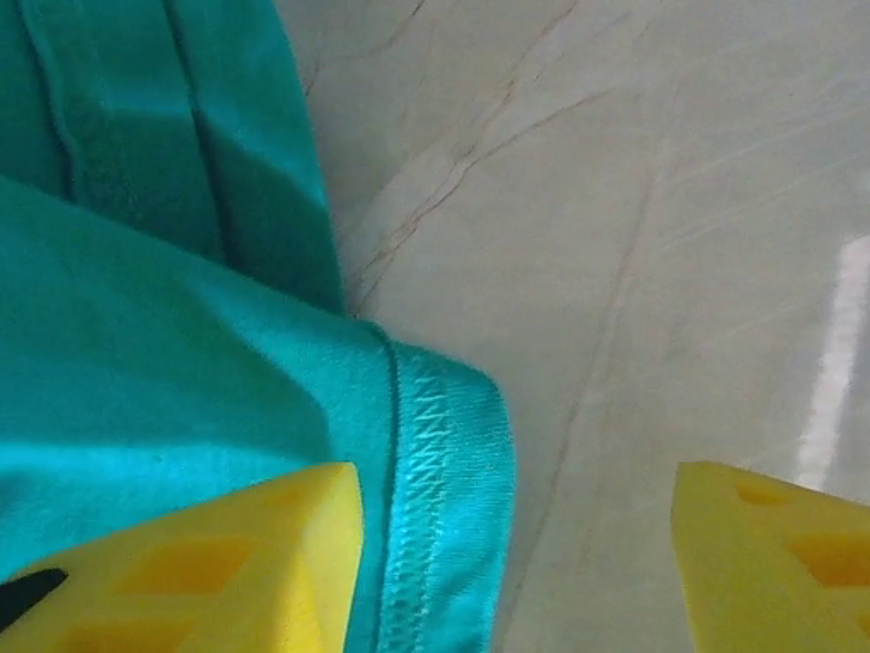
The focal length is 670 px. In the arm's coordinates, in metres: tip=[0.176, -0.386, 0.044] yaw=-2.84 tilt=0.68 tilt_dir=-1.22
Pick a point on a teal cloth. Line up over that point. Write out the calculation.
Teal cloth: at (169, 355)
Going straight down, the gripper lands at: (520, 483)
Error right in the image ~ -0.051 m
Error up in the image ~ 0.020 m
Image right, in the arm's axes = (cos(yaw), sin(yaw)) = (cos(-2.84), sin(-2.84)) = (-0.955, -0.297)
Image up, in the arm's axes = (-sin(yaw), cos(yaw)) = (0.297, -0.955)
Move = error right * image right + error up * image up = -0.051 * (-0.955, -0.297) + 0.020 * (0.297, -0.955) = (0.055, -0.004) m
Target = tip + move = (0.176, -0.386) + (0.055, -0.004) = (0.231, -0.390) m
Distance to move = sqrt(0.055**2 + (-0.004)**2) = 0.055 m
Lined up already (within 0.02 m)? 0.055 >= 0.02, so no
